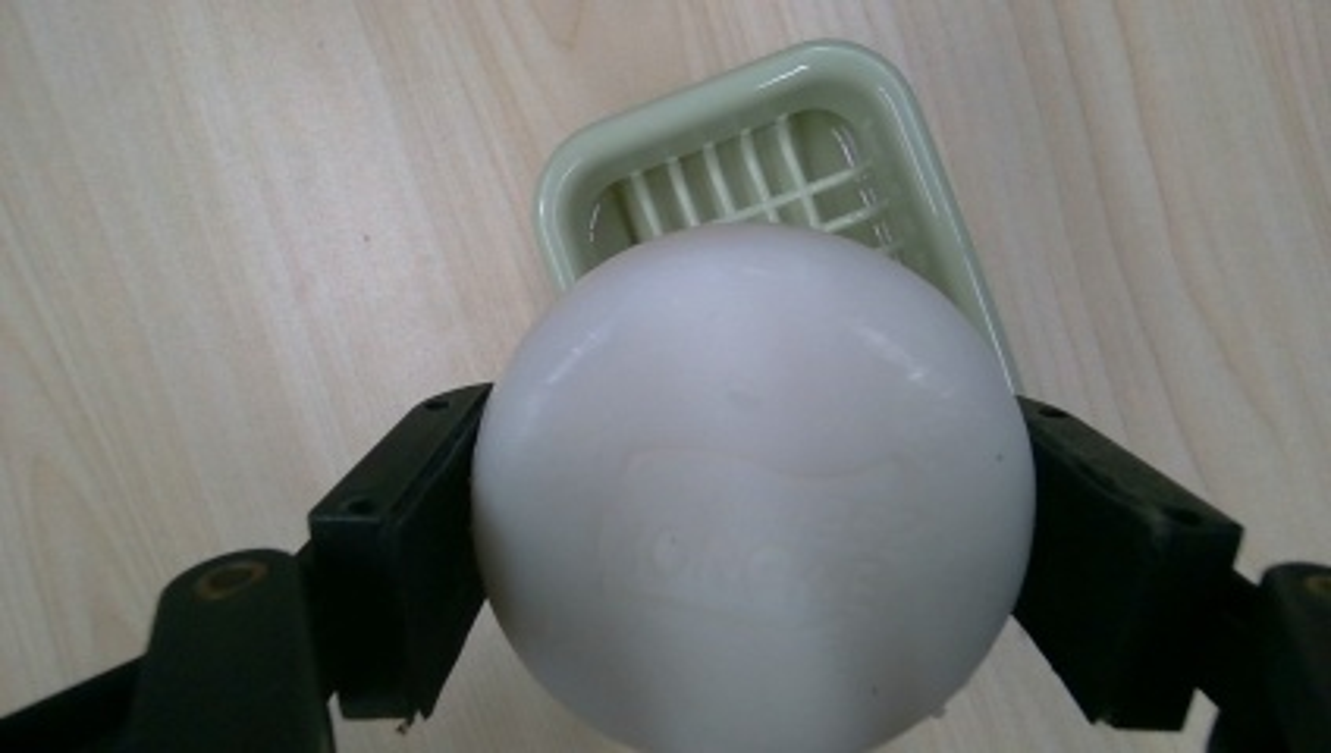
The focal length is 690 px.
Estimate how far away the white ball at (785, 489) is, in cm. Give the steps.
Actual size: about 6.0 cm
Edge pixels: (475, 489), (1031, 489)
Apparent size = 1031 - 475 = 556 px
Depth = focal length * actual size / apparent size = 690 * 6.0 / 556 = 7.4 cm
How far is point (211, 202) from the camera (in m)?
0.18
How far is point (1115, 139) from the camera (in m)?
0.17
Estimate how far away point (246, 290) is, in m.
0.18
